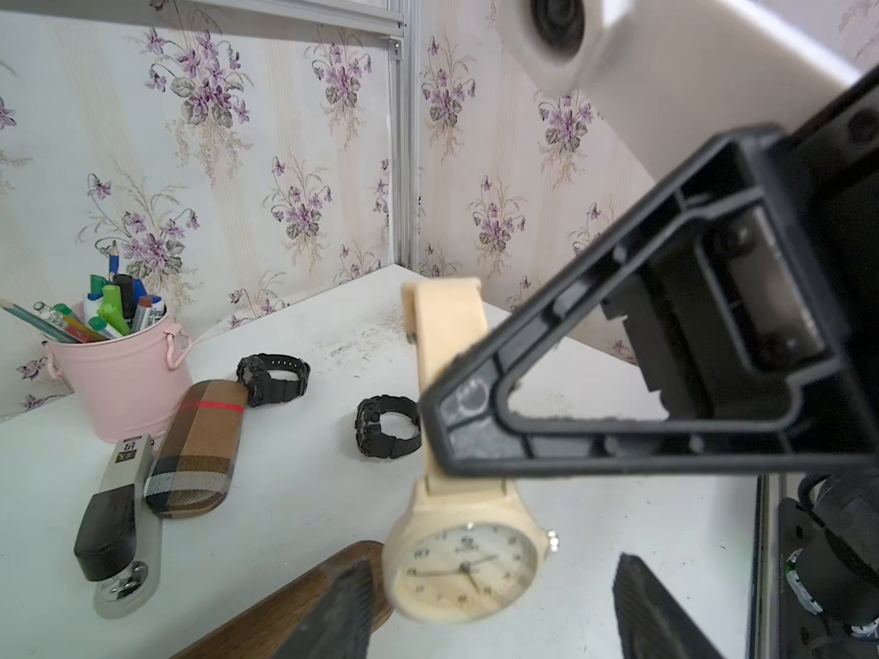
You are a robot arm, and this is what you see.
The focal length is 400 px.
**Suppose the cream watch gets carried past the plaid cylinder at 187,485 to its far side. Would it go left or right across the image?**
Left

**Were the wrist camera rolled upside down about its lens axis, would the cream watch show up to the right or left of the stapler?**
Left

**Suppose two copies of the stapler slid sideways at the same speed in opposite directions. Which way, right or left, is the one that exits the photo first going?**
Left

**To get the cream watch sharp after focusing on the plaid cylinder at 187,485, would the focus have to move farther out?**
No

